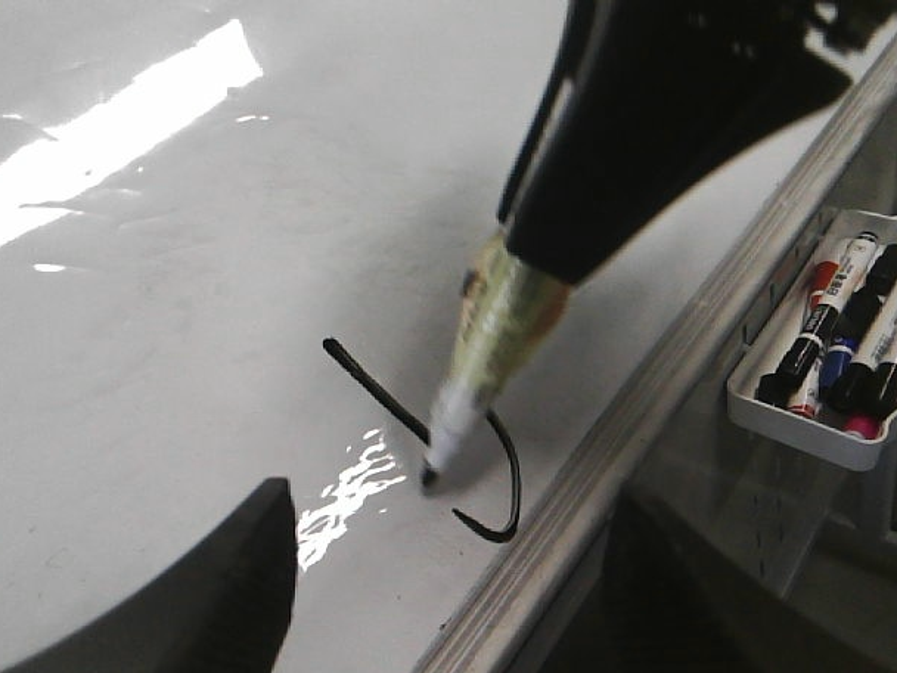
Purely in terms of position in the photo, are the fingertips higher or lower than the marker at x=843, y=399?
lower
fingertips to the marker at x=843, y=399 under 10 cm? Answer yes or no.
no
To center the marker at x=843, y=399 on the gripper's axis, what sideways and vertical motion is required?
right: 22.2 cm, then down: 11.0 cm
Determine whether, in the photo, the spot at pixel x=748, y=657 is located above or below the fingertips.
below
